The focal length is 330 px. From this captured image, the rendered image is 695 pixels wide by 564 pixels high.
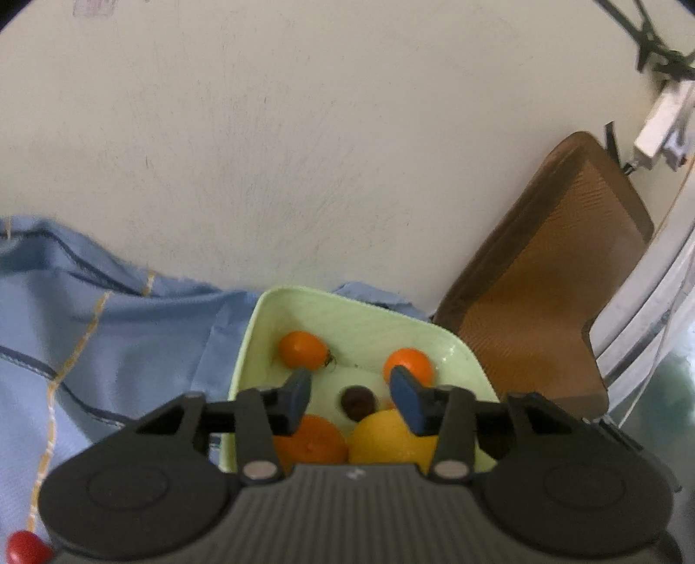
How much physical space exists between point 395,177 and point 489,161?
0.08m

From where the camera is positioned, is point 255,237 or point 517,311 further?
point 517,311

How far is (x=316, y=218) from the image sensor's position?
230mm

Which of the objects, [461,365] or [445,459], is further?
[461,365]

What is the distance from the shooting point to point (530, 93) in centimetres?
19.1

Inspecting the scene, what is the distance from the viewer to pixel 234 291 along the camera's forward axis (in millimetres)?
237

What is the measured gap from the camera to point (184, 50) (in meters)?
0.13

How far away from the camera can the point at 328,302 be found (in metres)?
0.24

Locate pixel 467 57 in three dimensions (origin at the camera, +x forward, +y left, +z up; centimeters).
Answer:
(16.7, -7.7, 16.4)

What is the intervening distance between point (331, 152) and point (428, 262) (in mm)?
133

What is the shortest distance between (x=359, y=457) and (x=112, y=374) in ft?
0.51

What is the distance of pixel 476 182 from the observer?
239 millimetres

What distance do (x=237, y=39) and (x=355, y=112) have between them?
0.09 m

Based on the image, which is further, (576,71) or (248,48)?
(576,71)

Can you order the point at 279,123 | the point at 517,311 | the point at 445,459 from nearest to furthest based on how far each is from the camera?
the point at 445,459 → the point at 279,123 → the point at 517,311

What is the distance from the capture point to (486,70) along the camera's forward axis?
17.5 cm

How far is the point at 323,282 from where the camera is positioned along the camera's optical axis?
0.887 ft

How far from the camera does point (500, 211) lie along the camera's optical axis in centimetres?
26.3

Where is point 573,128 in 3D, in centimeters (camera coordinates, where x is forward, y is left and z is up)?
(21.7, -20.0, 15.5)

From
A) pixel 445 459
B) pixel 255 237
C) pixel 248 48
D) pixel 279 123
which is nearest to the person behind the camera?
pixel 445 459

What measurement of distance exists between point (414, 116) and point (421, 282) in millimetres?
152

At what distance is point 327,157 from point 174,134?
10.3cm

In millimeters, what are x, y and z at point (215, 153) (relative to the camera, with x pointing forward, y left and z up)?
(178, 90, 92)
